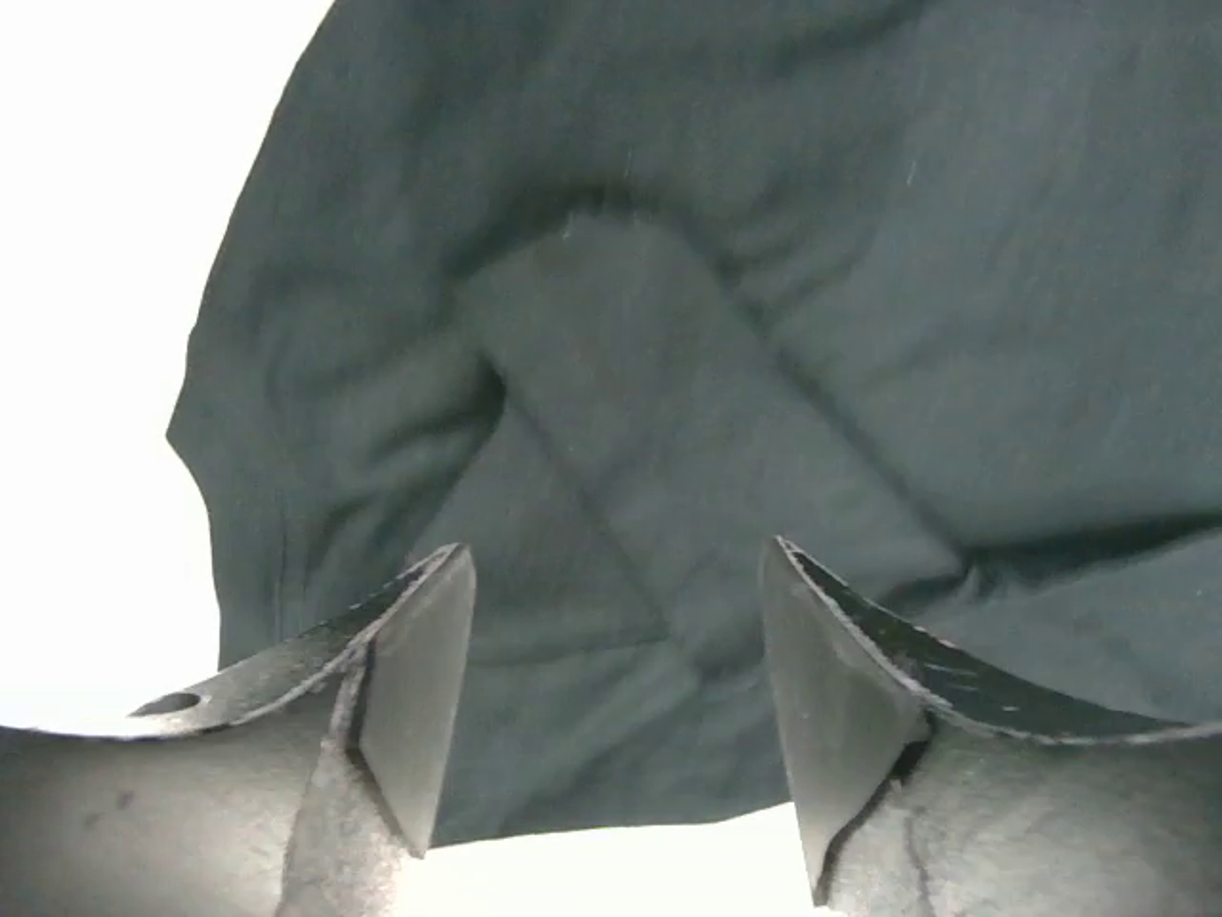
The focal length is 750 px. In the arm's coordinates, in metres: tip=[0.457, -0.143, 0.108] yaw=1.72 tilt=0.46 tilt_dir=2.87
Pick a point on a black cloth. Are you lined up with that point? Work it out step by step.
Black cloth: pixel (608, 295)
Spot straight below the gripper: (556, 395)
Error right in the image ≈ 0.016 m
Error up in the image ≈ 0.030 m
Image right, in the arm's axes = (cos(yaw), sin(yaw)) = (cos(1.72), sin(1.72)) = (-0.149, 0.989)
Image up, in the arm's axes = (-sin(yaw), cos(yaw)) = (-0.989, -0.149)
Move = error right × image right + error up × image up = 0.016 × (-0.149, 0.989) + 0.030 × (-0.989, -0.149) = (-0.032, 0.011) m
New position = tip + move = (0.457, -0.143) + (-0.032, 0.011) = (0.425, -0.132) m
Distance to move = √((-0.032)² + 0.011²) = 0.034 m
Lined up (within 0.02 m)? 0.034 ≥ 0.02, so no
